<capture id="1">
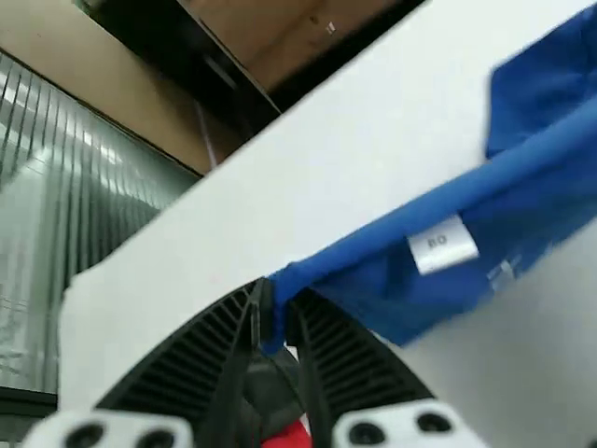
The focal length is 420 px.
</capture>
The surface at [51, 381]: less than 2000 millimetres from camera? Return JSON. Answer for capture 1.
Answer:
{"answer": true}
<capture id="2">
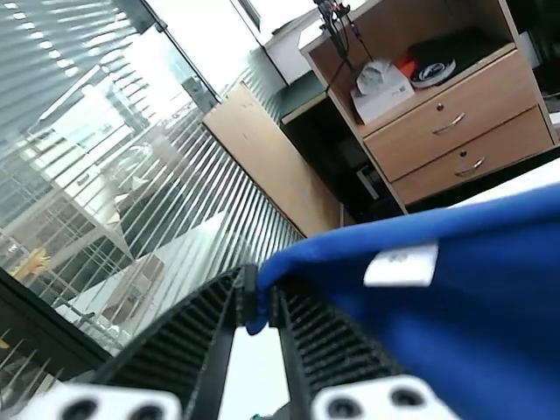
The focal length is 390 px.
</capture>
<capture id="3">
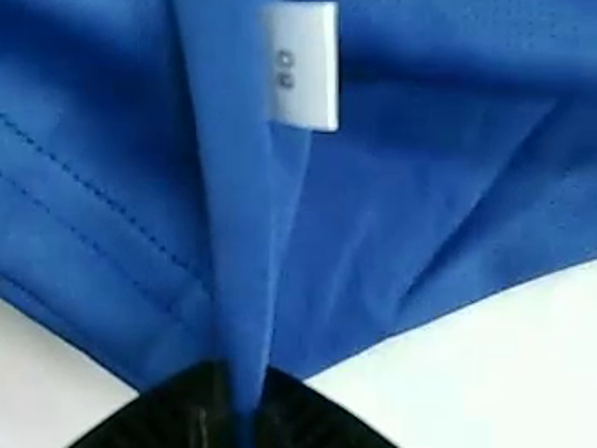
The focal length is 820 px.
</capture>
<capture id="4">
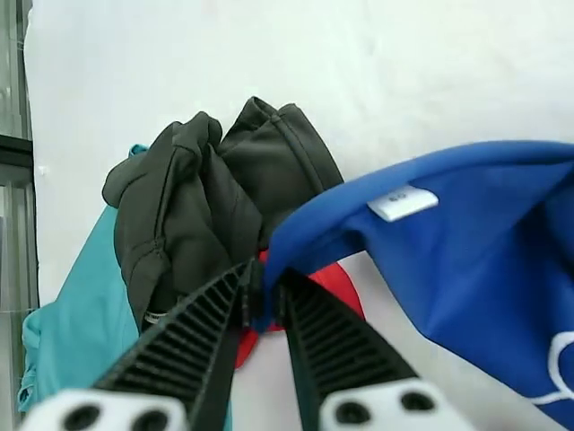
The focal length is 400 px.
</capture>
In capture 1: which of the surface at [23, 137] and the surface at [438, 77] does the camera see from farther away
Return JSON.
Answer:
{"answer": "surface at [23, 137]"}
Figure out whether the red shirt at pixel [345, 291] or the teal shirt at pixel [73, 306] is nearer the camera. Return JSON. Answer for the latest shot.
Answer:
{"answer": "red shirt"}
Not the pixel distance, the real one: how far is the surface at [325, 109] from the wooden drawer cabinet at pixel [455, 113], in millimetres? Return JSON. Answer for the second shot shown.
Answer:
{"answer_mm": 782}
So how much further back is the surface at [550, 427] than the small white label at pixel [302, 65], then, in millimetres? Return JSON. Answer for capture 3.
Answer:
{"answer_mm": 41}
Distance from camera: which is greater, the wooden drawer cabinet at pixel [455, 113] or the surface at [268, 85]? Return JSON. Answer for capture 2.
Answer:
{"answer": "surface at [268, 85]"}
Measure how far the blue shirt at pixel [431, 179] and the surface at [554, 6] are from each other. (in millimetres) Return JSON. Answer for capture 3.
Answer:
{"answer_mm": 36}
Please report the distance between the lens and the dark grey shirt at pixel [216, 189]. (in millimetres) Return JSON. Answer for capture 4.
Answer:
{"answer_mm": 246}
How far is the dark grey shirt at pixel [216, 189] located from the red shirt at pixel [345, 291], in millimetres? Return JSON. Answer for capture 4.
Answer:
{"answer_mm": 98}
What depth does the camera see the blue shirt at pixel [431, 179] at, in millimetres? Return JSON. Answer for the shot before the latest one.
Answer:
{"answer_mm": 158}
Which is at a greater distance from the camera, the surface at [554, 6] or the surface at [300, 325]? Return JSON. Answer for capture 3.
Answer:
{"answer": "surface at [300, 325]"}
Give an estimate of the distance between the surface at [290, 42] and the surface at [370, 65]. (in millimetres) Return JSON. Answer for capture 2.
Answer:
{"answer_mm": 992}
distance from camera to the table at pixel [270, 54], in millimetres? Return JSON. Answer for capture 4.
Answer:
{"answer_mm": 295}
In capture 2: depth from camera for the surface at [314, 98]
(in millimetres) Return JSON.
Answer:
{"answer_mm": 1958}
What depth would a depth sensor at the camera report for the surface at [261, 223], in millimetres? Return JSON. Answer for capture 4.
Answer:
{"answer_mm": 241}
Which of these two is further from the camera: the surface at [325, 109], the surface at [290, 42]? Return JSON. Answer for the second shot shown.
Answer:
{"answer": "surface at [290, 42]"}
